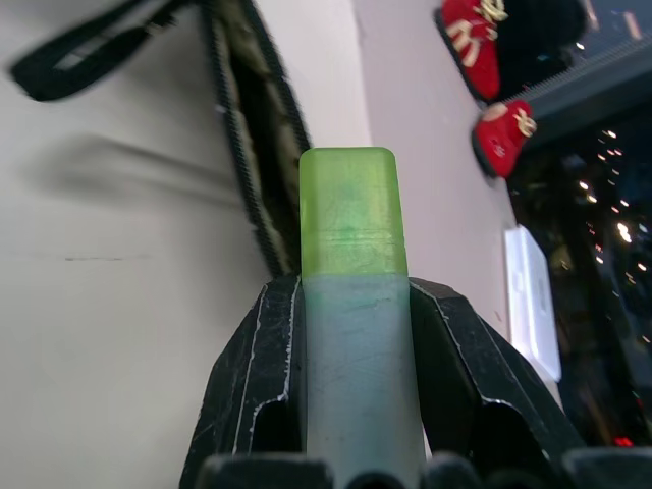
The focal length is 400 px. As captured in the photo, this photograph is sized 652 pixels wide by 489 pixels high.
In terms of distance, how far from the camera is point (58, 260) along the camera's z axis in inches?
5.73

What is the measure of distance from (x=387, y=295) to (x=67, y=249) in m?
0.125

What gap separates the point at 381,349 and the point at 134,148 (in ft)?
0.494

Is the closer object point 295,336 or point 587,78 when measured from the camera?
point 295,336

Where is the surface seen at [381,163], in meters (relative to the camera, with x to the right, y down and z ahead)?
(0.015, -0.020, 0.103)

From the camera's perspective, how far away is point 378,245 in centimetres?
9.4

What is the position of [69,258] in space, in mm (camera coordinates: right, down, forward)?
(-94, 5, 148)

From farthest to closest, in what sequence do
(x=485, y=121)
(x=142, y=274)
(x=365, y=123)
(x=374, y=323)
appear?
(x=485, y=121) > (x=365, y=123) > (x=142, y=274) > (x=374, y=323)

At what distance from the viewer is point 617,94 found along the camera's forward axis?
2.985 feet

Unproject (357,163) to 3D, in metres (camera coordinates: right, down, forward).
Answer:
(0.009, -0.020, 0.102)

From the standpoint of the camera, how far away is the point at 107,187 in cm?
16.7

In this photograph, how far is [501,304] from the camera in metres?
0.509

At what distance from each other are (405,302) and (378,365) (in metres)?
0.016

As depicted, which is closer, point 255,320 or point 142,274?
point 255,320

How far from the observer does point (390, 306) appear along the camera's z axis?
0.288ft

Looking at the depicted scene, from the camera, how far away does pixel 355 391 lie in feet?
0.267

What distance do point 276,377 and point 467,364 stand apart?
0.029 metres

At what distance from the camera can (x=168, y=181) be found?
0.188 m

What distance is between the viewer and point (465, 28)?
63.9 centimetres

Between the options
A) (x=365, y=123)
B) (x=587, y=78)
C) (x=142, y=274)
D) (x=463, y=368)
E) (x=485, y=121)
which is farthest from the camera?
(x=587, y=78)

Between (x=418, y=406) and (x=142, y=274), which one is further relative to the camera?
(x=142, y=274)

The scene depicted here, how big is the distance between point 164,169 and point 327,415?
148 mm

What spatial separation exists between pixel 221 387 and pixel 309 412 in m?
0.026
